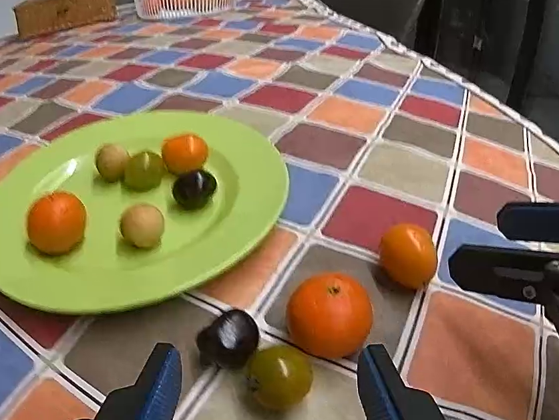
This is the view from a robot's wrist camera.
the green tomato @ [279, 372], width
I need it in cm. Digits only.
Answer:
2.7
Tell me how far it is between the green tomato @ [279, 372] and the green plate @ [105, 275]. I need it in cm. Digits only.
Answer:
11.4
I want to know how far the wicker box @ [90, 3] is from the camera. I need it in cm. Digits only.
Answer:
78.9
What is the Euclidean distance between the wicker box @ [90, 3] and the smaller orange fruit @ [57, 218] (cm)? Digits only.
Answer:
86.2
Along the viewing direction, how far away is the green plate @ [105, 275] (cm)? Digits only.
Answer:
21.4
